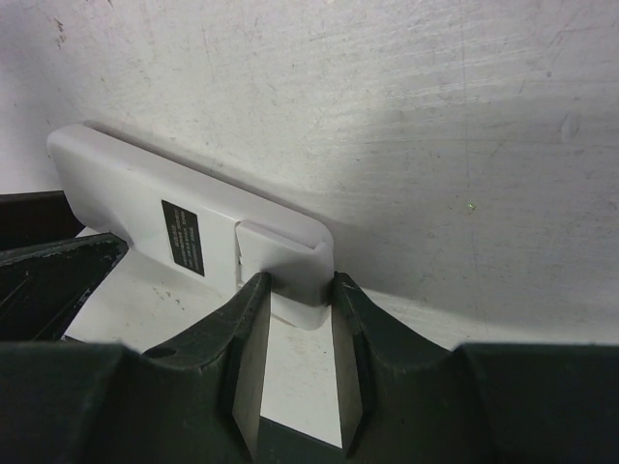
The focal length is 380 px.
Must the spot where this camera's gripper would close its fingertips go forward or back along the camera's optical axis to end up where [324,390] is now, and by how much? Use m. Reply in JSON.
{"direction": "forward", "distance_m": 0.066}

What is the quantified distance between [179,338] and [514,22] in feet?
0.323

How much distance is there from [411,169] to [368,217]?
24mm

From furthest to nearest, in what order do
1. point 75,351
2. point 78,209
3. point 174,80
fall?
point 78,209, point 174,80, point 75,351

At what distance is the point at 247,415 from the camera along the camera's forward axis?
0.272 ft

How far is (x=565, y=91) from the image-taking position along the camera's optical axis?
0.275 ft

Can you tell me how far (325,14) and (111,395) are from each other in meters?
0.099

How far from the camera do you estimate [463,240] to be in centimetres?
11.8

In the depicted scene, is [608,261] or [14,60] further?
[14,60]

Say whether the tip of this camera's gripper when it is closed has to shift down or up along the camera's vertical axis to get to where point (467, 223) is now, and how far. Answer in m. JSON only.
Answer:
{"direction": "up", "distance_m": 0.021}

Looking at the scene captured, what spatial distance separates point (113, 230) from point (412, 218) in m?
0.140

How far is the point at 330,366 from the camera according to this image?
197mm

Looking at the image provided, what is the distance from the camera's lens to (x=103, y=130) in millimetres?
171

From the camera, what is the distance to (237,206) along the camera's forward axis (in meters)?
0.139

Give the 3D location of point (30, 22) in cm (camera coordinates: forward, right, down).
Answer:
(15.2, -11.1, -8.4)

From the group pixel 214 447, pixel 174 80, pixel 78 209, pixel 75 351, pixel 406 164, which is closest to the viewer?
pixel 75 351

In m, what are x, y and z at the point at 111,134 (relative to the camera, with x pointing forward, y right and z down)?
(0.170, -0.088, -0.043)

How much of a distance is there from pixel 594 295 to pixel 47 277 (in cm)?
19.5

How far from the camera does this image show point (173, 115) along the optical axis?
145mm

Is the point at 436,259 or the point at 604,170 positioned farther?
the point at 436,259

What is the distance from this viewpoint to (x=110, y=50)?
0.461ft

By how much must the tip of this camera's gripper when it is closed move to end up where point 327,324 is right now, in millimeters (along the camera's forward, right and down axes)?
(27, 12, 25)

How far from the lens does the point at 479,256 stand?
0.389 ft

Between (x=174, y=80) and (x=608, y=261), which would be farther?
(x=174, y=80)

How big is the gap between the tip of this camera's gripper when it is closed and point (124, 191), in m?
0.081

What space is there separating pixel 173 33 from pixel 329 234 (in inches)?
3.34

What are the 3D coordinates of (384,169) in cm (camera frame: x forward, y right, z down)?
(11.6, 2.3, -1.9)
